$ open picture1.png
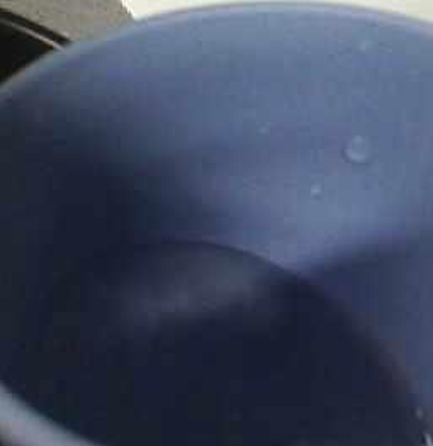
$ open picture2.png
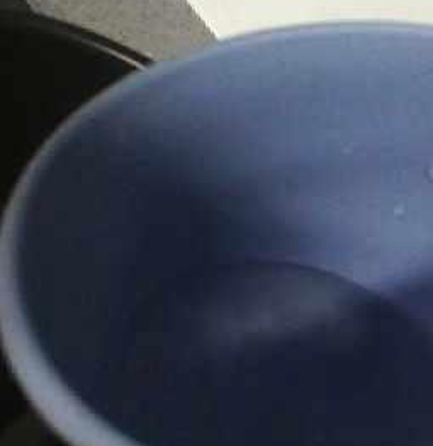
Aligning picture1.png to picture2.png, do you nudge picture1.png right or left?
right

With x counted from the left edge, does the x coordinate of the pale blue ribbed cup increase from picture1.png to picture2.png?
yes

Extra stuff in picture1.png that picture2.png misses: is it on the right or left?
right

